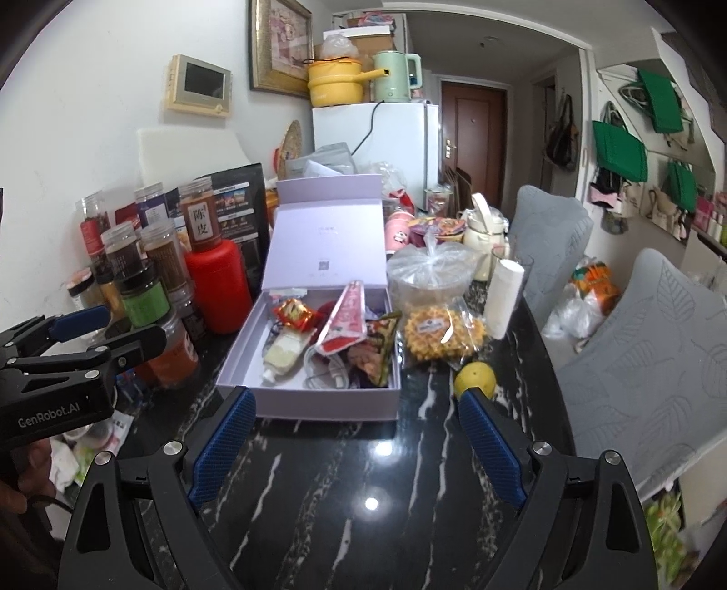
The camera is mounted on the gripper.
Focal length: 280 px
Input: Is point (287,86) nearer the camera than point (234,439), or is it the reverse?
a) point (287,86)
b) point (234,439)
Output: b) point (234,439)
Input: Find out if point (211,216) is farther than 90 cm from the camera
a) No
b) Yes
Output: a) No
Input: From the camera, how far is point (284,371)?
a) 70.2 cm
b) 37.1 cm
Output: b) 37.1 cm
